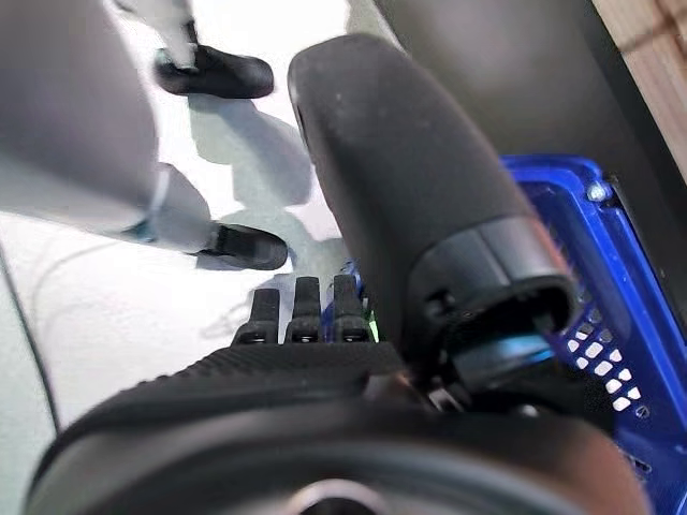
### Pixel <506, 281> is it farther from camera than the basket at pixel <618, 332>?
No.

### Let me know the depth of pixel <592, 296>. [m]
0.323 meters.

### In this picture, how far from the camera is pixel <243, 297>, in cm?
55.1 centimeters.

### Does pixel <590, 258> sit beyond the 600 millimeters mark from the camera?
No.

